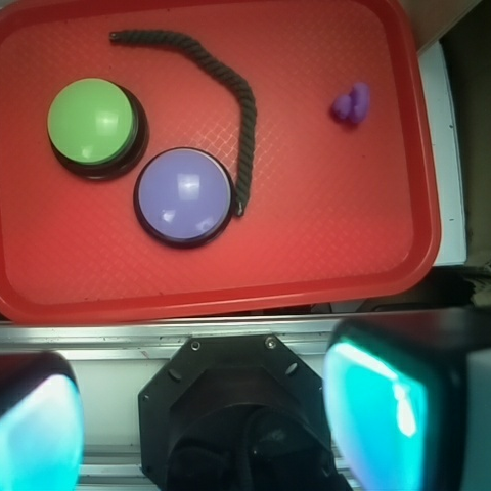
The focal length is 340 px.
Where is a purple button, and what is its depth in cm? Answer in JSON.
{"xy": [184, 195], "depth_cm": 27.2}
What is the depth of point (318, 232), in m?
0.304
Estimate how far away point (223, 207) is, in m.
0.278
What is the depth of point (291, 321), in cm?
29.7
